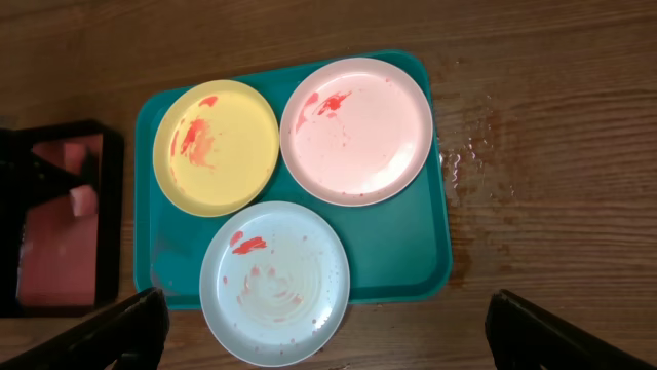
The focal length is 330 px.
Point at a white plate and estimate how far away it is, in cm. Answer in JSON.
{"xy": [274, 276], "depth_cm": 40.8}
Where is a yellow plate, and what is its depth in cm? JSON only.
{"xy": [216, 148], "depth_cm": 45.8}
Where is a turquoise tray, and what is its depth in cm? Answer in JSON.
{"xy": [393, 232], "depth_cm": 39.6}
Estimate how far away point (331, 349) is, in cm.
39.4
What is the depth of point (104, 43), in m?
0.539
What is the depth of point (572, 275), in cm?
35.1
